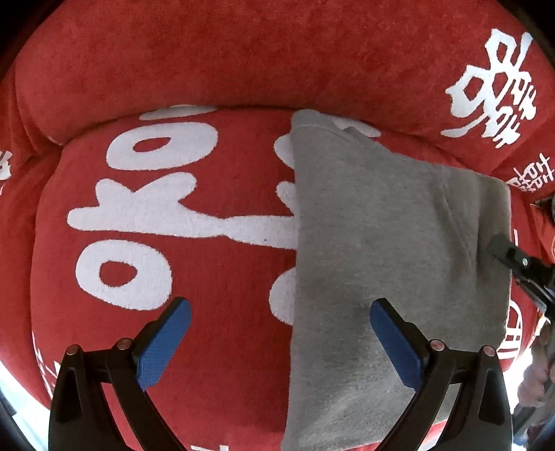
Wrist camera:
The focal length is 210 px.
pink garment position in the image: pink garment not found
red seat cushion (x, y): <215, 278>
red backrest position in the image: <243, 62>
distance from camera to the spot at <404, 286>: 13.5 cm
grey garment visible: true
